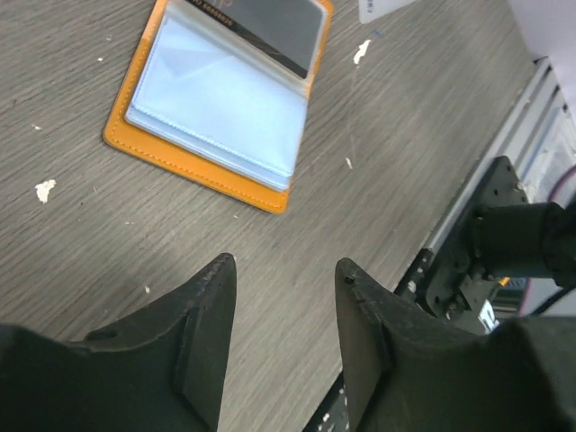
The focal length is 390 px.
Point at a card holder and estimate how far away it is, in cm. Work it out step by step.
Pixel: (210, 103)
Edge pixels: (147, 59), (302, 129)
Size in pixels = sqrt((302 - 147)**2 + (129 - 59)**2) = 170 px
True size ~ 9.3 cm
Depth = focal length * true size / size in pixels = 390 * 9.3 / 170 = 21.3 cm
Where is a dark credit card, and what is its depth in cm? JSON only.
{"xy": [278, 24], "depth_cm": 23.6}
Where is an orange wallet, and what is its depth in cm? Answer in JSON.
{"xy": [124, 137], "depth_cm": 18.4}
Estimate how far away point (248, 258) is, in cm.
22.1
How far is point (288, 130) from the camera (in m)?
0.231
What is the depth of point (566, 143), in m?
0.506
